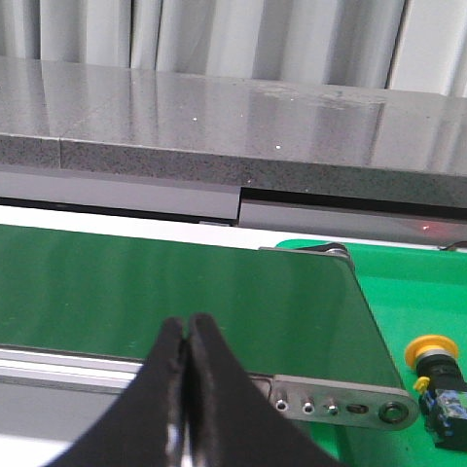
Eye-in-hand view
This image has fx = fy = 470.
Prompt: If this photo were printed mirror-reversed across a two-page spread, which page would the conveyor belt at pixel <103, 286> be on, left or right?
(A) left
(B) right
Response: B

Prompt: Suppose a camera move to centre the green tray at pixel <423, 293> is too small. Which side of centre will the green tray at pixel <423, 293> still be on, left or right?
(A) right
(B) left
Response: A

